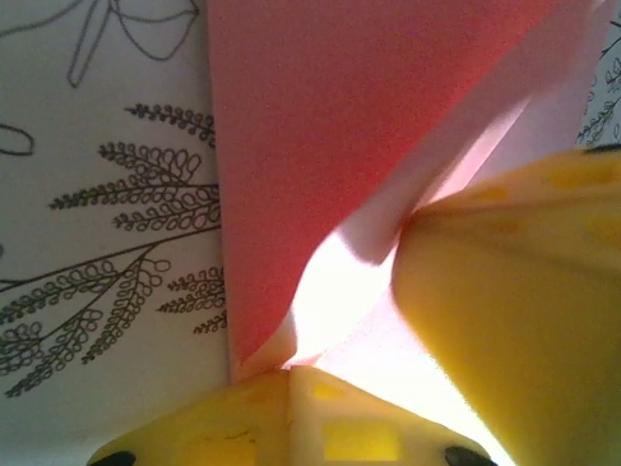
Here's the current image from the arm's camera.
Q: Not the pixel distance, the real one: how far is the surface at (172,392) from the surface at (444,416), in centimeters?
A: 9.4
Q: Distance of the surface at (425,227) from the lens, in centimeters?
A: 7.4
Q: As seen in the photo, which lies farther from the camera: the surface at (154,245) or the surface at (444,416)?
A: surface at (444,416)
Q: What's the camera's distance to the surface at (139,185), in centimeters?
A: 6.0
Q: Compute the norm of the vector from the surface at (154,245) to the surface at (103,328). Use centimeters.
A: 1.3
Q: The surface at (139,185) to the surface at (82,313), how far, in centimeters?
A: 1.8
